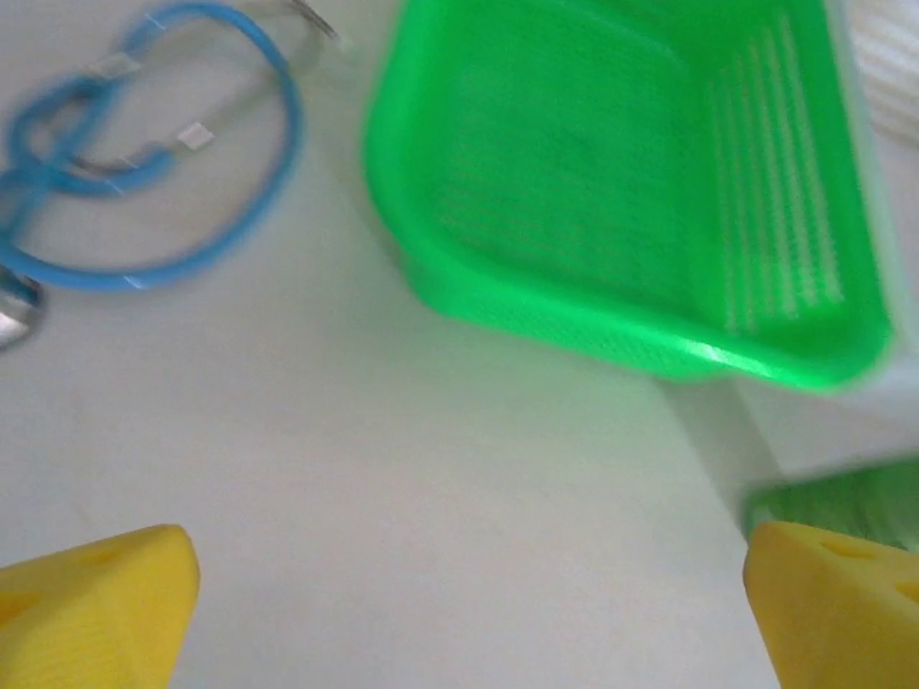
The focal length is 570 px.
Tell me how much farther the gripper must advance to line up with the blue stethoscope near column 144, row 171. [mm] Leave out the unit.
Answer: 223
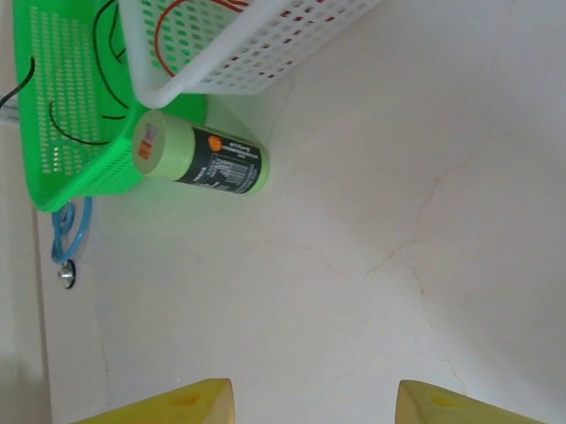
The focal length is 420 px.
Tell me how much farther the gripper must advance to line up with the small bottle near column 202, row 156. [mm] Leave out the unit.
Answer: 247
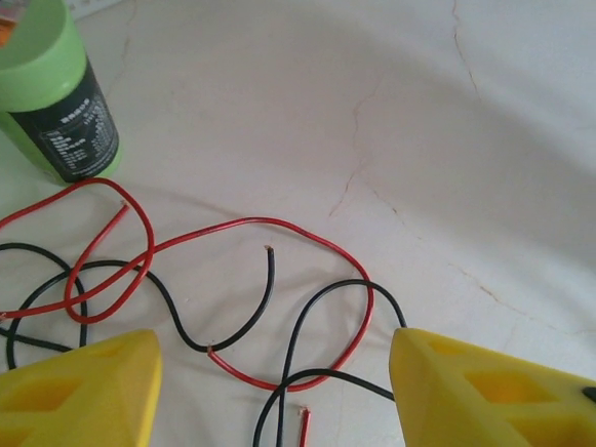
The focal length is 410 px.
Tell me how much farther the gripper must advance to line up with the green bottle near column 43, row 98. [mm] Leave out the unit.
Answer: 89
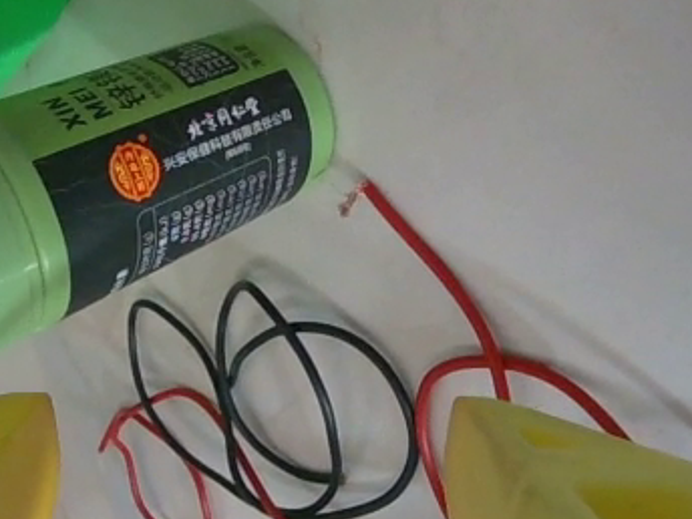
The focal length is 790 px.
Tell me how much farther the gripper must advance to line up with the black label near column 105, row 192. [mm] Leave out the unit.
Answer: 69
